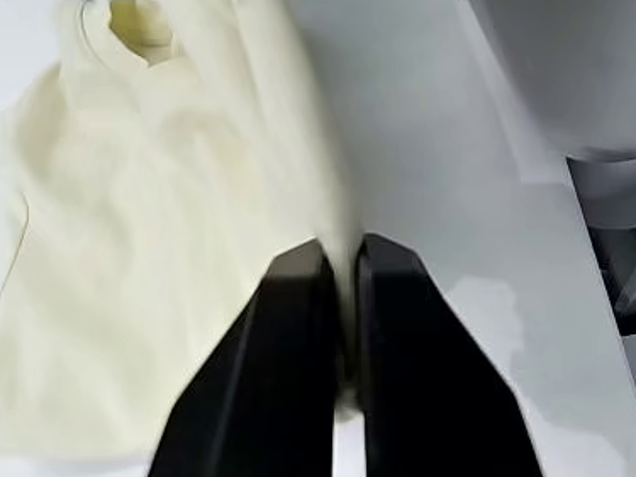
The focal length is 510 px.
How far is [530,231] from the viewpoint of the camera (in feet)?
0.632

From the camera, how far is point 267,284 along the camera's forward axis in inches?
3.01

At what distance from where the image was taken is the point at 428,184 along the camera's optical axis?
0.219 meters

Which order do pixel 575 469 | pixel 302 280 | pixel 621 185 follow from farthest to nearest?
1. pixel 621 185
2. pixel 575 469
3. pixel 302 280

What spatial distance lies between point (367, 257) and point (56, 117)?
25.7 centimetres

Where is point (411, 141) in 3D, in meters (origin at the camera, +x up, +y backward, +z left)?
(0.044, -0.230, -0.042)

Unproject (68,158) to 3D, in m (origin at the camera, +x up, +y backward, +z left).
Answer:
(0.040, -0.277, 0.124)

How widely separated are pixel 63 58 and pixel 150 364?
165 millimetres

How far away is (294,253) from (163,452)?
0.108ft

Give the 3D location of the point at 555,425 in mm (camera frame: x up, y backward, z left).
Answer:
(-64, -168, -81)

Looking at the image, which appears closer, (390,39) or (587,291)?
(587,291)

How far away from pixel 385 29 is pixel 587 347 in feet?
0.582

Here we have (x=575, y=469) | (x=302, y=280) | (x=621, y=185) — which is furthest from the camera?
(x=621, y=185)

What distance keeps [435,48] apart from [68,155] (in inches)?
7.50

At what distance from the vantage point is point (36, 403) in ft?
0.799

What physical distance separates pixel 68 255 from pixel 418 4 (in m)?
0.211

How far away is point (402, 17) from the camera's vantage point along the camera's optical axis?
254 millimetres

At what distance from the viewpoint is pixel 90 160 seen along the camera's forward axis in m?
0.270

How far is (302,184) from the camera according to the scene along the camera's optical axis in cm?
8.8

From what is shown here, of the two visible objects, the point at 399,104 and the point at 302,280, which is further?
the point at 399,104

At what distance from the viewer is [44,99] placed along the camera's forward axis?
289mm

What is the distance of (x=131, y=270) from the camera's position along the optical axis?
0.244 metres

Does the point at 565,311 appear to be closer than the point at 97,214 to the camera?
Yes
